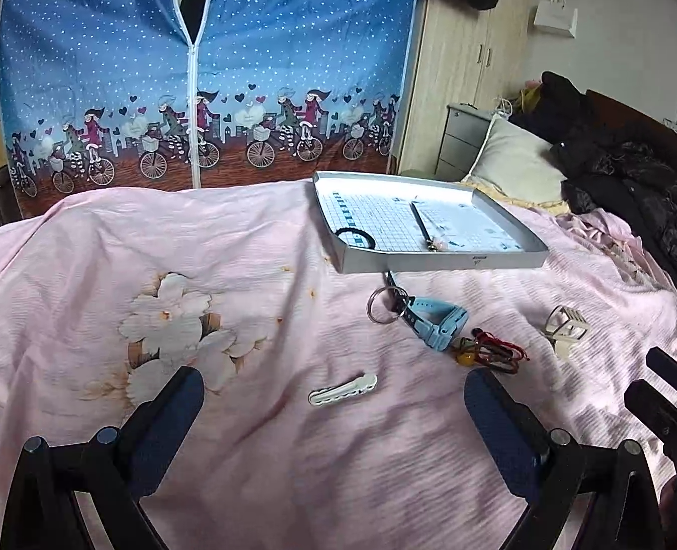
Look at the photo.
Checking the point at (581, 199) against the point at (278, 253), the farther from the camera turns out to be the point at (581, 199).
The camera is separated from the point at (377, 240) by 416 mm.
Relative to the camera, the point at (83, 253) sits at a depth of 279 mm.
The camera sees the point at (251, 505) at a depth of 146 mm.
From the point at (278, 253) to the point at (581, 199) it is 836 mm.
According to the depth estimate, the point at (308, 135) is 984 mm from the camera.
